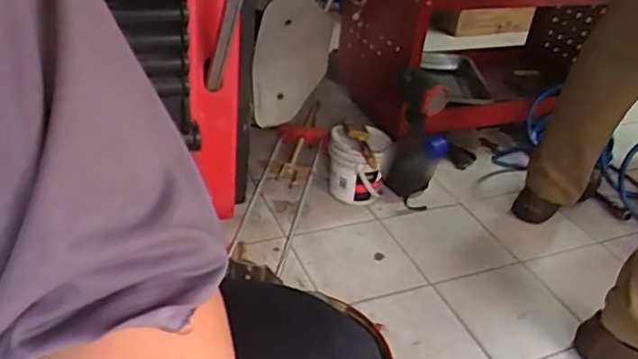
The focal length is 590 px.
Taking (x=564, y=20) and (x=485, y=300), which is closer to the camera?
(x=485, y=300)

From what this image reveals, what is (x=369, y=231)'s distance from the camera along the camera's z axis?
1155 millimetres

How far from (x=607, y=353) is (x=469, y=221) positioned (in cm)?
39.4

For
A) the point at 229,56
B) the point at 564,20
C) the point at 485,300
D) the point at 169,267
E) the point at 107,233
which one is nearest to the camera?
the point at 107,233

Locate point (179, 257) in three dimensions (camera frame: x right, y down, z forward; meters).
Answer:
(-0.056, 0.031, 0.238)

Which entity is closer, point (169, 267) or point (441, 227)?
point (169, 267)

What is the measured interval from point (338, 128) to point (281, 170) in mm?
151

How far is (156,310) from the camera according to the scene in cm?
22.4

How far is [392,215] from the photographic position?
121.2cm

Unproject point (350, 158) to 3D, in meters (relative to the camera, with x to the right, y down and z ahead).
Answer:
(0.062, -0.041, 1.151)

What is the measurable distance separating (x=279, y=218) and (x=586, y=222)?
645 millimetres

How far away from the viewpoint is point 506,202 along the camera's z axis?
1.300m

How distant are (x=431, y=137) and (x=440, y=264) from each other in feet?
1.157

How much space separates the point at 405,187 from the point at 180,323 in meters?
1.086

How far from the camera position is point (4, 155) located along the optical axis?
0.186 m

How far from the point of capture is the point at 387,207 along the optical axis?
1.220 meters

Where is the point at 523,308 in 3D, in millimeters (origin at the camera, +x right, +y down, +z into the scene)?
(346, 219, 1007)

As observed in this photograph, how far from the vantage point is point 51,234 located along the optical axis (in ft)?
0.633

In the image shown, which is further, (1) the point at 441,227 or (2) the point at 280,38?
(1) the point at 441,227

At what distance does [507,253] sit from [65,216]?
105.8 cm

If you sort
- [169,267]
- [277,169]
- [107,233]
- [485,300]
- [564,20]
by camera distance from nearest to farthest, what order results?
[107,233]
[169,267]
[485,300]
[277,169]
[564,20]

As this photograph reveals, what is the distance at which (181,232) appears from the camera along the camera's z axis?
0.766 feet

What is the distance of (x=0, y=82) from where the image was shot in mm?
179
